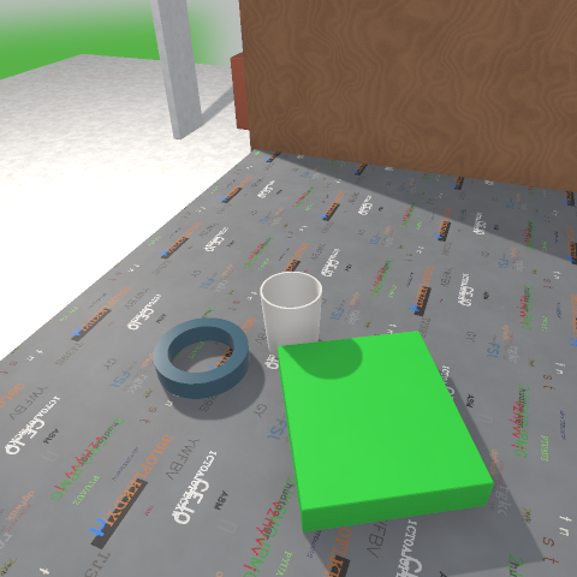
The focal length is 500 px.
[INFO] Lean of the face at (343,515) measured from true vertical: 0°
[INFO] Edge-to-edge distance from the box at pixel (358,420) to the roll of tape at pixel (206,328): 3.5 cm
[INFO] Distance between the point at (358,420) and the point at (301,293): 18.2 cm
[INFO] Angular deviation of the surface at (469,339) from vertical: 90°
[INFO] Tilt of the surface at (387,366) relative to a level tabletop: 0°
